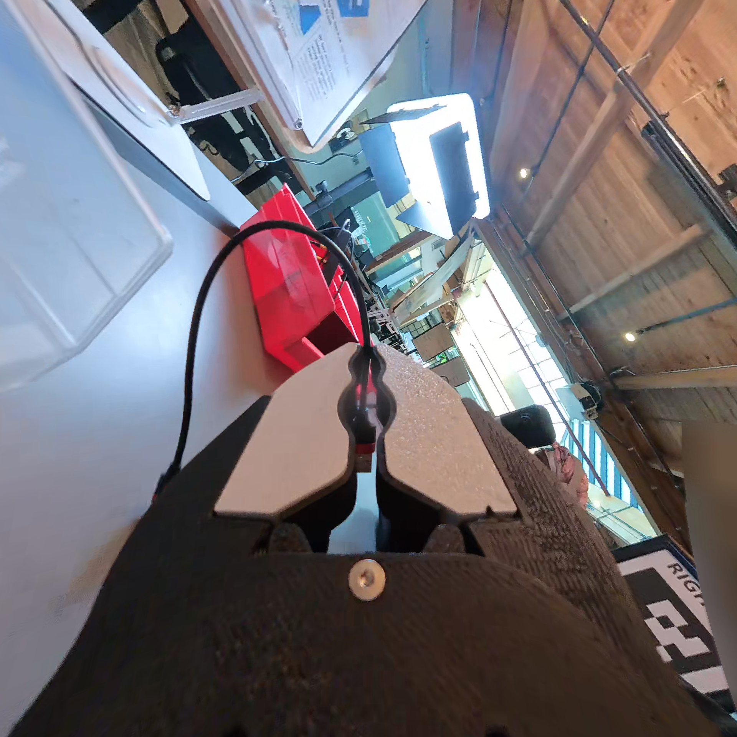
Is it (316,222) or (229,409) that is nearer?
(229,409)

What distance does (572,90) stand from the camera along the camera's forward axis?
10.224 feet

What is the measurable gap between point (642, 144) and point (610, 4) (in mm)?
1054

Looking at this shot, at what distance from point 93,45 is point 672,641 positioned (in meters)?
1.162

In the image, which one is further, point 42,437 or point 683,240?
point 683,240

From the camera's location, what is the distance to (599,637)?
0.045 metres

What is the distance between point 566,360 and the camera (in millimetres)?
4889

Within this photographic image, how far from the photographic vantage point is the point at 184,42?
136.7 centimetres

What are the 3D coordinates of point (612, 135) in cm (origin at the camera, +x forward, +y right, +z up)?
(294.3, 231.8, 221.6)

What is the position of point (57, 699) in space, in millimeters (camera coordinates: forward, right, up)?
(41, -41, -44)

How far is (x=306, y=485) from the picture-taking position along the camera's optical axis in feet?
0.226

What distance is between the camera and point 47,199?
0.329 ft

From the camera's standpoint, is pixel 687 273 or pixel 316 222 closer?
pixel 687 273

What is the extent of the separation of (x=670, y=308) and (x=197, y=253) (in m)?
4.472

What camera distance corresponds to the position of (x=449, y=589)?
0.160 feet

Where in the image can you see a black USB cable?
(194, 319)

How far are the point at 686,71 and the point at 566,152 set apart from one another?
1.465 meters

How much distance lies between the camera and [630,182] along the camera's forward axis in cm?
299.9
